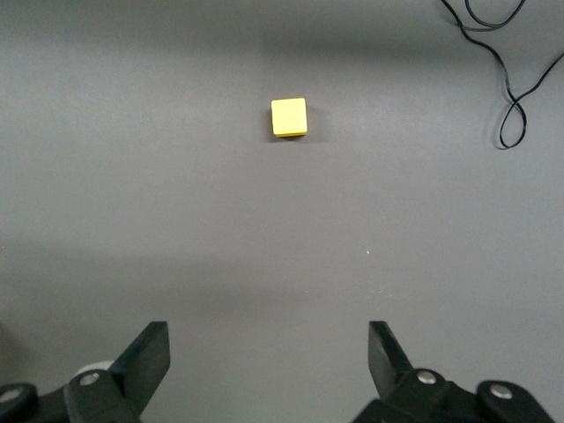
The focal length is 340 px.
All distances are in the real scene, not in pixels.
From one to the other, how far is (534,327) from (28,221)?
894mm

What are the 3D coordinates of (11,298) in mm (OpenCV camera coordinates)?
(-497, 156, 615)

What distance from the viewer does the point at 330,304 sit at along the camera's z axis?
0.587 metres

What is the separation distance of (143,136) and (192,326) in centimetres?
33.9

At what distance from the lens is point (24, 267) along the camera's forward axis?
605mm

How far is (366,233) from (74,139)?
1.688ft

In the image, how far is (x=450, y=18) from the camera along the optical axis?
20.36 inches

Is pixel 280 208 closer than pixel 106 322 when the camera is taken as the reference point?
Yes

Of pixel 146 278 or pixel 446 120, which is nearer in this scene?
pixel 446 120

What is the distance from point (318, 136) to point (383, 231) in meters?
0.190

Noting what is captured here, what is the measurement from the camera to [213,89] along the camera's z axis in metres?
0.548

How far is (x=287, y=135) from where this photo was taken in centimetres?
52.3

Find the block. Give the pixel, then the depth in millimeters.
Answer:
[290, 118], 500 millimeters

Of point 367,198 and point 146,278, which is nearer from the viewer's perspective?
point 367,198

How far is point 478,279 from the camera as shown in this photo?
56.9 centimetres

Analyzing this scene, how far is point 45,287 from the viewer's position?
608 mm

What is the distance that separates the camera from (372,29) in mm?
525

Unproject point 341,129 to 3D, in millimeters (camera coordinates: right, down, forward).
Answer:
(92, -133, 547)
